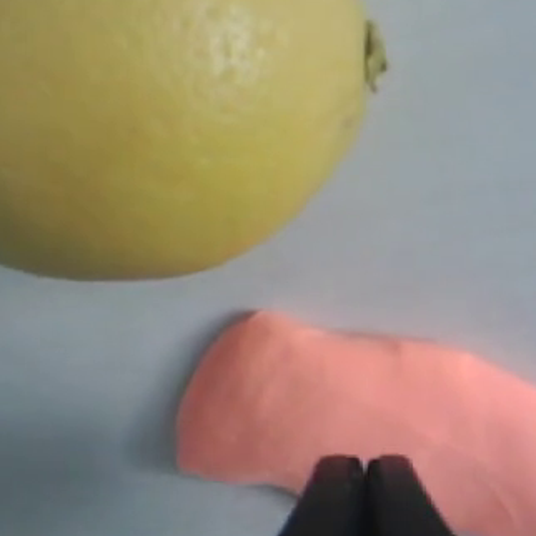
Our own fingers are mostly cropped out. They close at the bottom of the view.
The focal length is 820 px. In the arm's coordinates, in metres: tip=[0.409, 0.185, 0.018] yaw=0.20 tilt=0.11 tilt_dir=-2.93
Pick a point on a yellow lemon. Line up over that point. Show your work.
Yellow lemon: pixel (100, 89)
Going straight down, the gripper lands at: (380, 428)
Error right in the image ~ -0.029 m
Error up in the image ~ 0.062 m
Image right, in the arm's axes = (cos(yaw), sin(yaw)) = (cos(0.20), sin(0.20)) = (0.980, 0.199)
Image up, in the arm's axes = (-sin(yaw), cos(yaw)) = (-0.199, 0.980)
Move = error right * image right + error up * image up = -0.029 * (0.980, 0.199) + 0.062 * (-0.199, 0.980) = (-0.041, 0.055) m
Goal = tip + move = (0.409, 0.185) + (-0.041, 0.055) = (0.368, 0.240) m
Length of the move = sqrt((-0.041)**2 + 0.055**2) = 0.069 m
Already lined up (within 0.02 m)? 0.069 >= 0.02, so no
